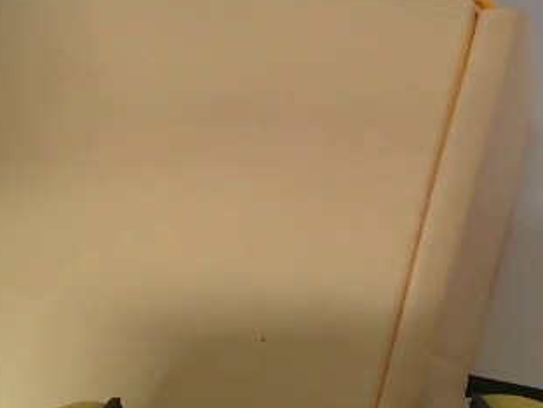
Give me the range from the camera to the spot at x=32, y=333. Looks like 11.6 cm.
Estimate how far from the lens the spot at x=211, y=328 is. That's 10.4 cm.
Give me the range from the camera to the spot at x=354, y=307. I'd estimate 9.7 cm.
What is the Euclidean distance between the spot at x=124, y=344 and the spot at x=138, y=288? About 0.9 cm, straight-line.
